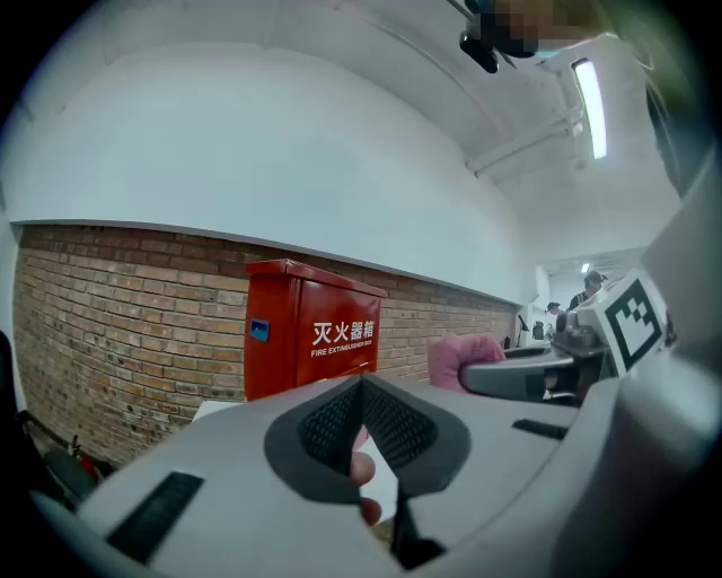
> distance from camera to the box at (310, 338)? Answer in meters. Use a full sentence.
Relative to the camera, the box at (310, 338) sits at a depth of 0.30 m.
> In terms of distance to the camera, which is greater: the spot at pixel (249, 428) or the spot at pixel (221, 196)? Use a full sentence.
Between the spot at pixel (249, 428) and the spot at pixel (221, 196), the greater distance from the camera belongs to the spot at pixel (221, 196).
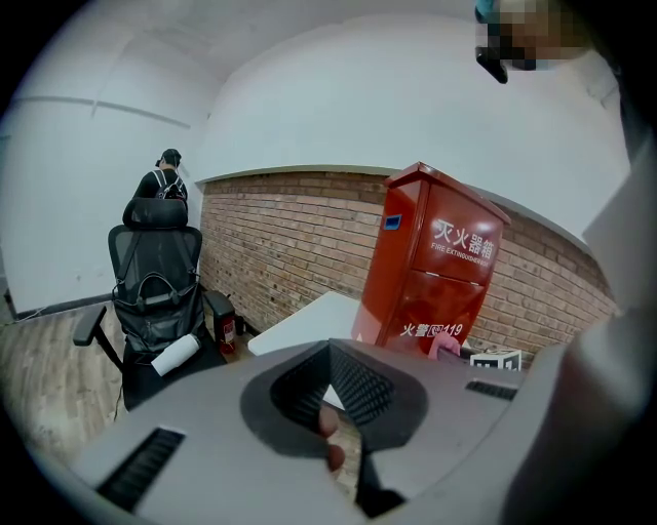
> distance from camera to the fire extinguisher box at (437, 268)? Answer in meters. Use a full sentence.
Relative to the camera, the fire extinguisher box at (437, 268) sits at a depth of 0.31 m.
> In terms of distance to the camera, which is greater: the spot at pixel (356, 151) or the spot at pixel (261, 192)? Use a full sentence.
Between the spot at pixel (356, 151) and the spot at pixel (261, 192), the greater distance from the camera belongs to the spot at pixel (261, 192).
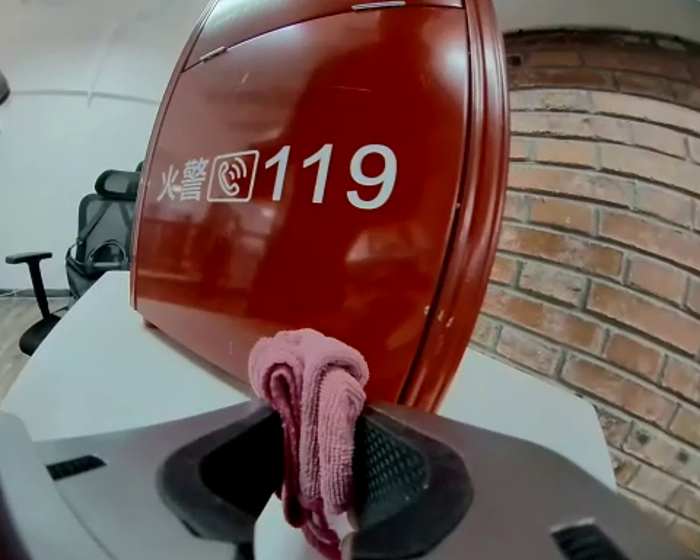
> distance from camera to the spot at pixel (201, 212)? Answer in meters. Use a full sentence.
Relative to the camera, the spot at pixel (201, 212) sits at a depth of 0.14 m.
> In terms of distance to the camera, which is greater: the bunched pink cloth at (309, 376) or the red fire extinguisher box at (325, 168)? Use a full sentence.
Between the bunched pink cloth at (309, 376) and the red fire extinguisher box at (325, 168), the greater distance from the camera belongs to the red fire extinguisher box.
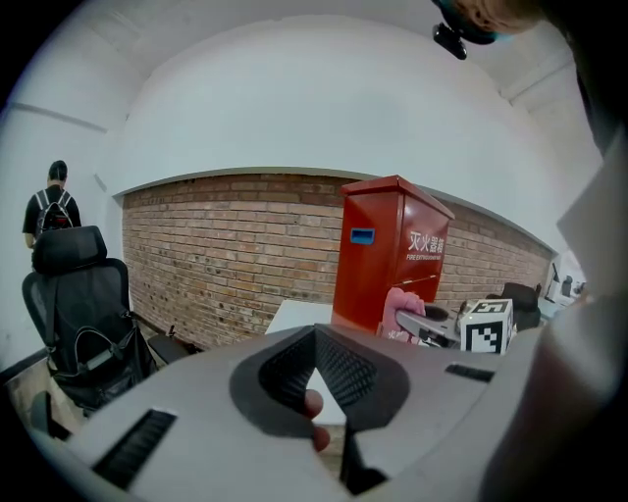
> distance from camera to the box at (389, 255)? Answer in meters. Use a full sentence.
Relative to the camera, the box at (389, 255) sits at a depth of 0.28 m.
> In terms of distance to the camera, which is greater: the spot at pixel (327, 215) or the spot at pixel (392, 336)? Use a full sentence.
Between the spot at pixel (327, 215) and the spot at pixel (392, 336), the greater distance from the camera belongs to the spot at pixel (327, 215).
